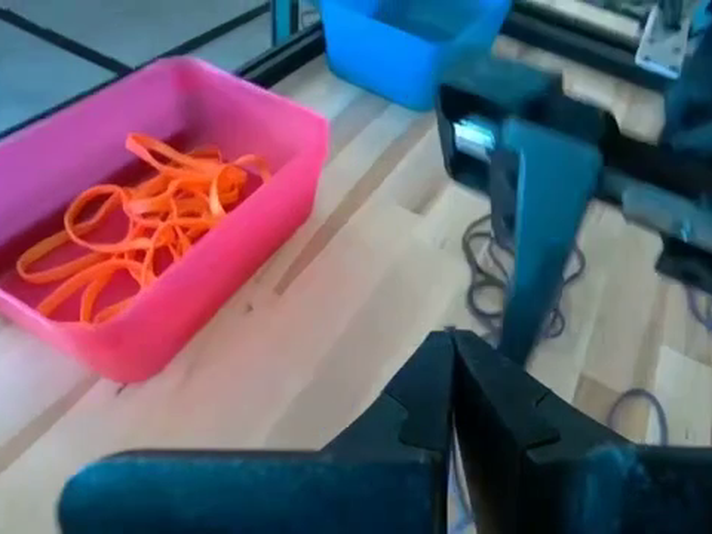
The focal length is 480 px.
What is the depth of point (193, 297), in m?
0.24
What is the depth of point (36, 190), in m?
0.27
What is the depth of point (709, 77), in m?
0.13
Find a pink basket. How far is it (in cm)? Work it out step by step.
Position in the image: (3, 193)
Opposite edges: (51, 116), (233, 291)
Size in pixels = √((233 − 51)² + (291 − 116)²) = 252 px
Physical size ≈ 13.7 cm
Distance = focal length × physical size ÷ size in pixels = 480 × 13.7 ÷ 252 = 26.1 cm
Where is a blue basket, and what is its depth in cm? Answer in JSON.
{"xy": [396, 39], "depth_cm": 38.9}
